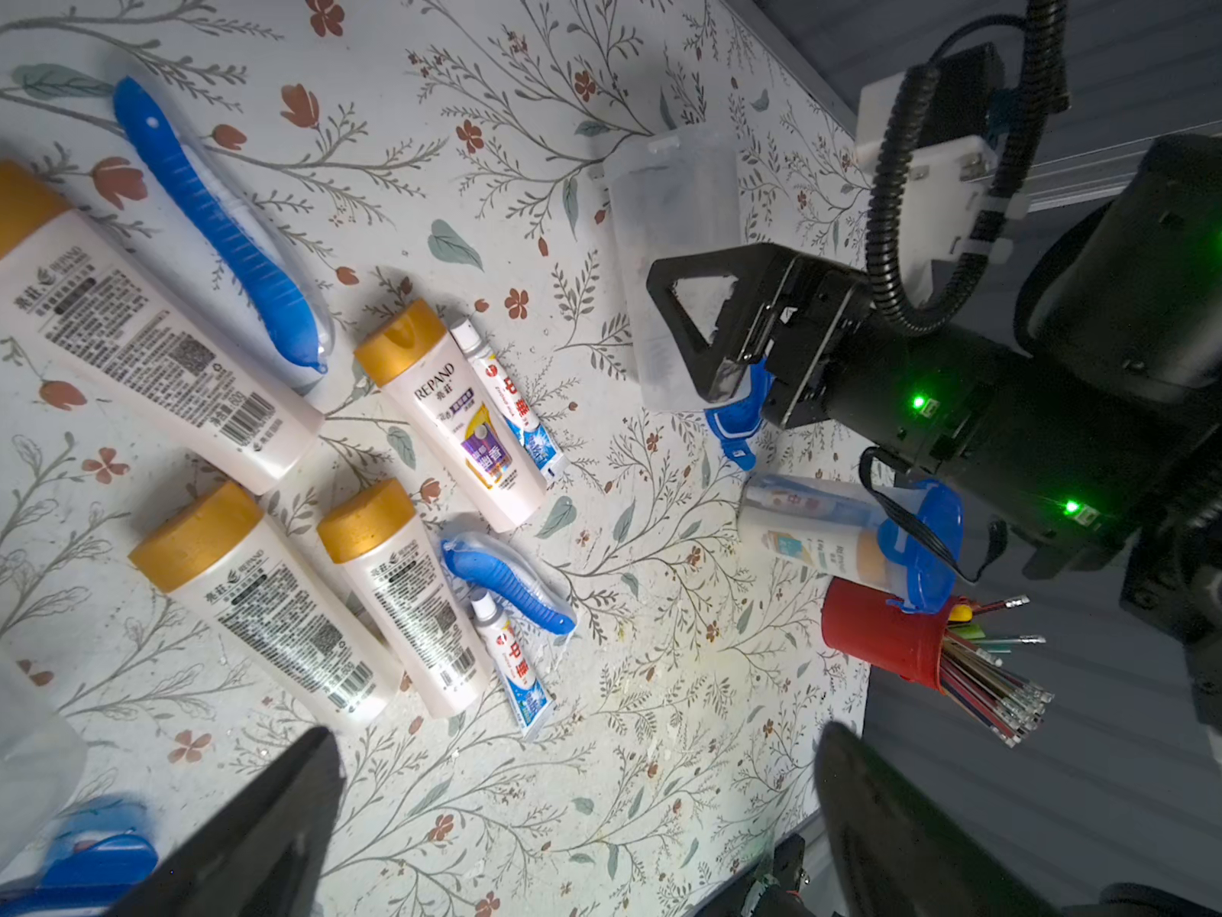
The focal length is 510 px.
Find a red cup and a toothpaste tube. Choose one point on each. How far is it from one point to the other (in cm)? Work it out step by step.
Red cup: at (890, 638), depth ~ 52.8 cm
Toothpaste tube: at (534, 437), depth ~ 29.7 cm
Offset across the image ~ 39.6 cm
Depth offset = 52.8 - 29.7 = 23.1 cm
Total distance = sqrt(offset across the image**2 + depth offset**2) = sqrt(39.6**2 + 23.1**2) = 45.8 cm
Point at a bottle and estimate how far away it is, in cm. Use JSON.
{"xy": [9, 253], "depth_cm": 15.6}
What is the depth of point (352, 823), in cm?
26.5
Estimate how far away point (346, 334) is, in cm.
23.9
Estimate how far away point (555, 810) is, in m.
0.354
